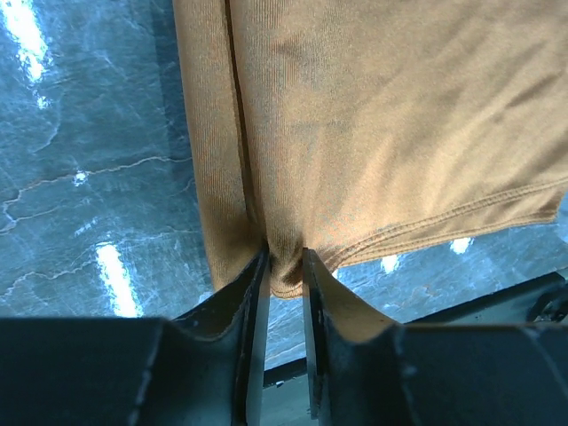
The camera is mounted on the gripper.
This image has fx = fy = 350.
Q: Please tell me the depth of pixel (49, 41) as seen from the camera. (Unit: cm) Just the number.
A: 8.7
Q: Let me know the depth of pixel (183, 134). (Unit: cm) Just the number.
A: 11.4
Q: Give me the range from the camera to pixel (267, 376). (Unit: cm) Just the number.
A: 23.4
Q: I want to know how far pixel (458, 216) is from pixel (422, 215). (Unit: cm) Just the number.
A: 2.9
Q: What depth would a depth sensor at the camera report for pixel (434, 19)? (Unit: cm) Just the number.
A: 12.3
